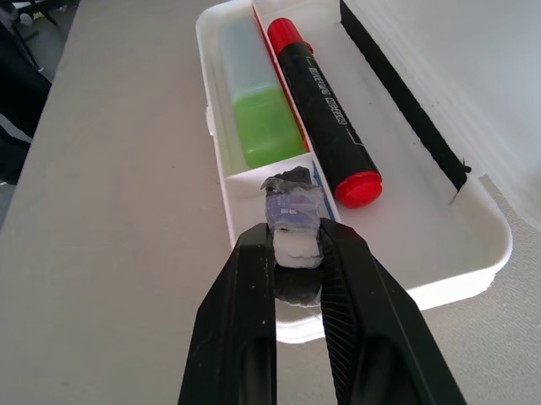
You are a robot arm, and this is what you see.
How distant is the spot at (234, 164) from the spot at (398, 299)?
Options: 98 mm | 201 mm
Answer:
98 mm
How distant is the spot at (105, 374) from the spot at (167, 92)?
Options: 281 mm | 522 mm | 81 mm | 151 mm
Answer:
151 mm
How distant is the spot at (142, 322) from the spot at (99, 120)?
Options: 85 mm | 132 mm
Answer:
132 mm
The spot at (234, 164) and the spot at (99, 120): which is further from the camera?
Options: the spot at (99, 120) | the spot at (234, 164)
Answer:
the spot at (99, 120)
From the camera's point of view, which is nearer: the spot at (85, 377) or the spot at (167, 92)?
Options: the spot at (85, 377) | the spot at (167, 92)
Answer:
the spot at (85, 377)
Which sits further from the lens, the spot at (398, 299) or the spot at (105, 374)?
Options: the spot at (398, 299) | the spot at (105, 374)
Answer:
the spot at (105, 374)
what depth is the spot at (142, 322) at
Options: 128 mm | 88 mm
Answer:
128 mm
